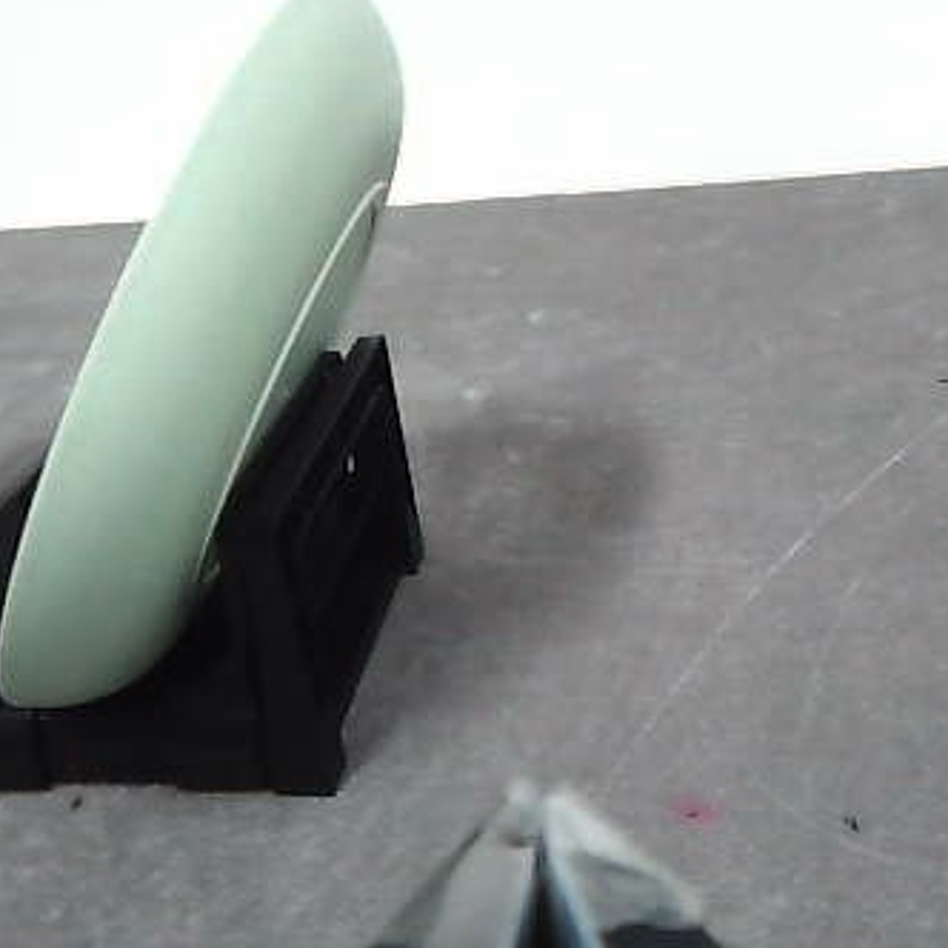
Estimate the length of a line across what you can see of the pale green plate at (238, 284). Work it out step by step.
Real size ≈ 17.5 cm
Edges: (23, 702), (377, 18)
Size in the image = √((377 − 23)² + (702 − 18)²) = 770 px
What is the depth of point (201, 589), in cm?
29.8
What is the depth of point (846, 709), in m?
0.34
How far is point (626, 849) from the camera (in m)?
0.30
